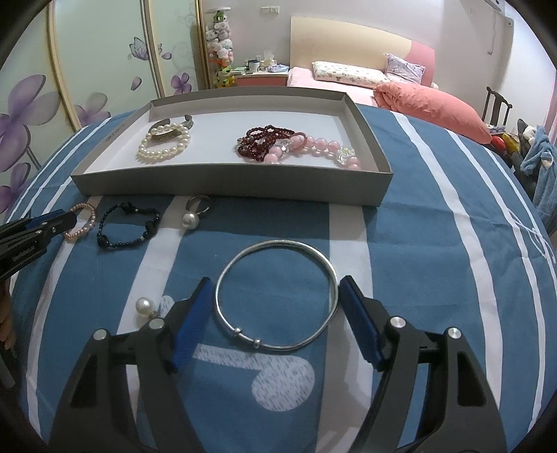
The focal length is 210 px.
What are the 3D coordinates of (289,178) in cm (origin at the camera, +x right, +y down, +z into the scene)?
(0.8, -3.3, 14.3)

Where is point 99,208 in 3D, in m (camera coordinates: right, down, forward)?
(-0.186, -0.020, 0.165)

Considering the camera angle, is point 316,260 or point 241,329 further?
point 316,260

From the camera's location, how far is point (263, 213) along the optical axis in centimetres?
15.6

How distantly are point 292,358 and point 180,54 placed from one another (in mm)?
2041

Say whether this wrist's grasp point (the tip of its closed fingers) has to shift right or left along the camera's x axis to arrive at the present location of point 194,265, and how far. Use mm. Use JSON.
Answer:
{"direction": "left", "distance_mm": 55}

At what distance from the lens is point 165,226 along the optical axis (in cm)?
15.0

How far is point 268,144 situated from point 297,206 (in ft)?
0.27

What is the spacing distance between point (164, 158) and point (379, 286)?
0.23 metres

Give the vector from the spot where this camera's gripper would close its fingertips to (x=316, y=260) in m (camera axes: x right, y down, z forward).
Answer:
(0.024, -0.016, 0.003)

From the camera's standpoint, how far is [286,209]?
0.16 metres

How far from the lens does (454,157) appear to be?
0.746ft

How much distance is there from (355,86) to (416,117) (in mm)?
733

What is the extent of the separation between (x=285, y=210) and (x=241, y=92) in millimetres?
228

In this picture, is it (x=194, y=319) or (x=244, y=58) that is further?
(x=244, y=58)

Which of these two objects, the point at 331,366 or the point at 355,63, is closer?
the point at 331,366

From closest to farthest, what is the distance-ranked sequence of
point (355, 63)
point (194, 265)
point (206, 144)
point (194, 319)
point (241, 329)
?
1. point (194, 319)
2. point (241, 329)
3. point (194, 265)
4. point (206, 144)
5. point (355, 63)

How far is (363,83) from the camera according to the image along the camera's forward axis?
51.49 inches

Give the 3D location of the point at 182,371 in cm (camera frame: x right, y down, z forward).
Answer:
(-5.2, 7.9, 8.9)

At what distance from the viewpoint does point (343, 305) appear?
10.7 cm

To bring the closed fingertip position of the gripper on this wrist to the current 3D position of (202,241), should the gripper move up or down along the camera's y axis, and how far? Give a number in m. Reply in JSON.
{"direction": "up", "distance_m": 0.027}

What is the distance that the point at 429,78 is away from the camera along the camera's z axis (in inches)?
53.11

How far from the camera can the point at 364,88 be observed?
51.24 inches

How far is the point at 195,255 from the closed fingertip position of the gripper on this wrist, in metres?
0.06

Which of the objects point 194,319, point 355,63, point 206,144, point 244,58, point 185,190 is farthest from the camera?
point 244,58

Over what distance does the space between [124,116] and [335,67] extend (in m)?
1.71

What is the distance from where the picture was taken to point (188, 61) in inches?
53.18
